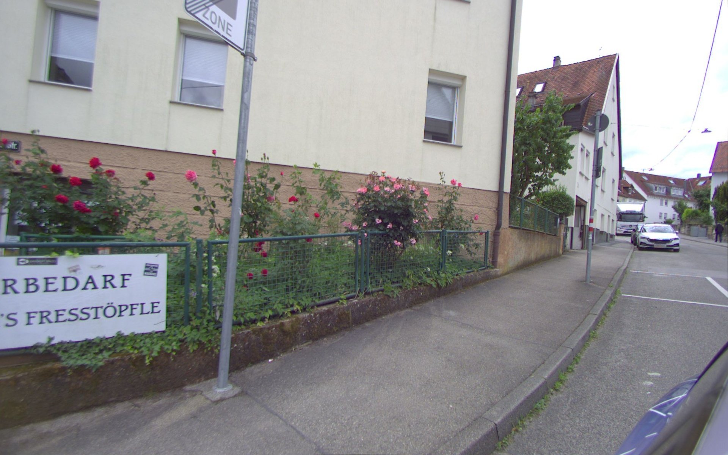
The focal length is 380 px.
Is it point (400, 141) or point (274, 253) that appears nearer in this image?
point (274, 253)

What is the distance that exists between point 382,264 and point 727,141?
6423cm

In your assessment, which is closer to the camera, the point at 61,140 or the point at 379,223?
the point at 379,223

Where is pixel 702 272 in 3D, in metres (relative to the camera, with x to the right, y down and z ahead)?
(10.31, 1.41, 11.31)

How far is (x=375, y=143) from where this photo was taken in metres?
7.57

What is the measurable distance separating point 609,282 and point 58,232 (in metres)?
9.85

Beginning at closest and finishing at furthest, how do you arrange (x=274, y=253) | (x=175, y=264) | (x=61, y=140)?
(x=175, y=264) < (x=274, y=253) < (x=61, y=140)

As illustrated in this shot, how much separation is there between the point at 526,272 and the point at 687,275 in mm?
5585

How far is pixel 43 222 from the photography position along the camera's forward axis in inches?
175

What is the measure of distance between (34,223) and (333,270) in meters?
3.46

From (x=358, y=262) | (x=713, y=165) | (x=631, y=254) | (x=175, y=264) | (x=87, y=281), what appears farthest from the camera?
(x=713, y=165)

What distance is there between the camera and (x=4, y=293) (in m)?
2.48

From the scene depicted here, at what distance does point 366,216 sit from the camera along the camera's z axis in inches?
206

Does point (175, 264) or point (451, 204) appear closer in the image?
point (175, 264)

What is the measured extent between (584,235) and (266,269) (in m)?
21.5

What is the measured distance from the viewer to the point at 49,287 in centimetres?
264

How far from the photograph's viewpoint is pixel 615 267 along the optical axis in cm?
1088

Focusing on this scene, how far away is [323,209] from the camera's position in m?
6.42

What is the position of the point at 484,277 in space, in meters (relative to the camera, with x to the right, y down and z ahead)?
(2.44, 1.02, 7.35)

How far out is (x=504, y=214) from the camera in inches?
325

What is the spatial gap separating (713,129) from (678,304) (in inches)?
873

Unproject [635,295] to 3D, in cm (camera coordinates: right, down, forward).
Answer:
(557, 141, 759)

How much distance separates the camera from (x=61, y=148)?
631 centimetres
